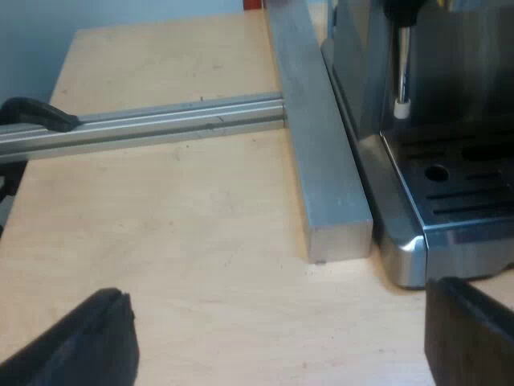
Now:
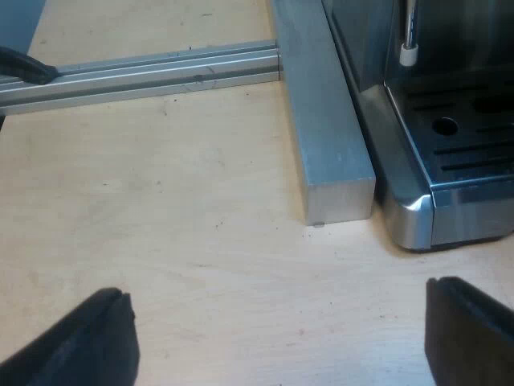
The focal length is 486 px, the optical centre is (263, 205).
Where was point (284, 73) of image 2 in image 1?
[288, 122]
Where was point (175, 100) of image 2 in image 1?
[187, 146]
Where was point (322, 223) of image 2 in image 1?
[324, 262]
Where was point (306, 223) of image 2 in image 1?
[309, 262]
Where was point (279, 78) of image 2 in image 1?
[283, 126]
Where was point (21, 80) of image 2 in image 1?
[45, 128]
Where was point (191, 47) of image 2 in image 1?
[203, 98]
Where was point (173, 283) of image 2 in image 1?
[184, 318]
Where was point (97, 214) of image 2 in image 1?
[113, 252]
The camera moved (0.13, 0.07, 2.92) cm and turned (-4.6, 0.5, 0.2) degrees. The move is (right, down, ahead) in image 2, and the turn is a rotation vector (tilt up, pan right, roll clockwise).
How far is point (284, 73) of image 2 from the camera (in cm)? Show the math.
Same point in image 1: (288, 122)
Lens distortion: small
With the camera's turn undone = (288, 122) rotated by (4.6, -0.5, -0.2) degrees = (284, 81)
Shift in y = 81 - 73 = 8 px, too small to triangulate
Depth by eye ≈ 43.9 cm
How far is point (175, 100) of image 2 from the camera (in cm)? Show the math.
Same point in image 1: (187, 146)
Lens distortion: small
With the camera's turn undone = (187, 146) rotated by (4.6, -0.5, -0.2) degrees = (181, 106)
Shift in x = 181 - 175 = 6 px, too small to triangulate
Depth by eye ≈ 50.3 cm
